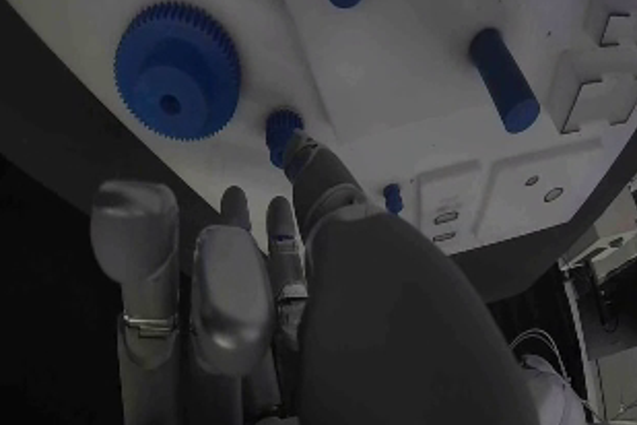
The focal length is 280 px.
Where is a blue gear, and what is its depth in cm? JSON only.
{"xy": [178, 67], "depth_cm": 9.5}
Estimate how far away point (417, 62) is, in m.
0.113
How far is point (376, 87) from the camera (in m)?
0.124
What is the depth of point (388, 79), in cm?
12.0
